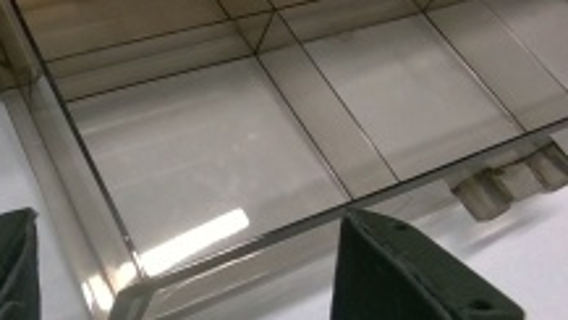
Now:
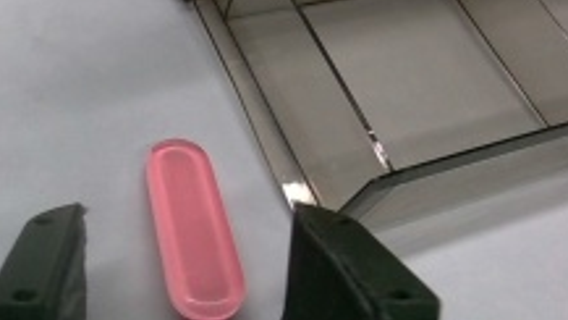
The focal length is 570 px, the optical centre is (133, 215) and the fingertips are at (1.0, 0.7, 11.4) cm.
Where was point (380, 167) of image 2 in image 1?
[132, 277]
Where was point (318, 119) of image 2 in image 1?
[102, 216]
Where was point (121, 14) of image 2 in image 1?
out of view
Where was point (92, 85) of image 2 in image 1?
out of view
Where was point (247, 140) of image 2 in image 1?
[49, 234]
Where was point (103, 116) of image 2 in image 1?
out of view
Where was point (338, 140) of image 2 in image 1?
[114, 241]
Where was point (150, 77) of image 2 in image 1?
out of view
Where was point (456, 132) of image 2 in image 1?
[264, 209]
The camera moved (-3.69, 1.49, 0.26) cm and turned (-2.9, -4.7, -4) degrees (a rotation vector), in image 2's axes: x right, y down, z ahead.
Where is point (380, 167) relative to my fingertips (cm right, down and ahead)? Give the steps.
Same point in image 1: (132, 277)
Lens distortion: small
Without the rotation = (132, 277) rotated by (2.9, 4.7, 4) degrees = (175, 250)
Shift in x = 175 - 380 = -205 px
Pixels from centre = 175 - 133 = 42 px
Depth = (focal length * move right - pixels from centre * move ahead) / shift = (570 * (-3.69) - 42 * 0.26) / (-205) = (-2103.3 - 10.92) / (-205) = -2114.22 / (-205) = 10.3 cm
Right of the camera = (x - centre x) * depth / focal length = (380 - 133) * 10.3 / 570 = 4.5 cm
Down from the camera = (y - centre y) * depth / focal length = (167 - 215) * 10.3 / 570 = -0.9 cm
From the fingertips = (right, down, depth) - fingertips = (4.5, -0.9, 10.3) - (1.0, 0.7, 11.4) = (3.5, -1.6, -1.1) cm
Between the fingers? no
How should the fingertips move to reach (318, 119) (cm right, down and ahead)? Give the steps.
Same point in image 1: (102, 216)
Lens distortion: small
Without the rotation = (102, 216) rotated by (2.9, 4.7, 4) degrees = (150, 187)
Shift in x = 150 - 318 = -168 px
Pixels from centre = 150 - 133 = 17 px
Depth = (focal length * move right - pixels from centre * move ahead) / shift = (570 * (-3.69) - 17 * 0.26) / (-168) = (-2103.3 - 4.42) / (-168) = -2107.72 / (-168) = 12.5 cm
Right of the camera = (x - centre x) * depth / focal length = (318 - 133) * 12.5 / 570 = 4.1 cm
Down from the camera = (y - centre y) * depth / focal length = (119 - 215) * 12.5 / 570 = -2.1 cm
From the fingertips = (right, down, depth) - fingertips = (4.1, -2.1, 12.5) - (1.0, 0.7, 11.4) = (3.1, -2.8, 1.1) cm
Between the fingers? no
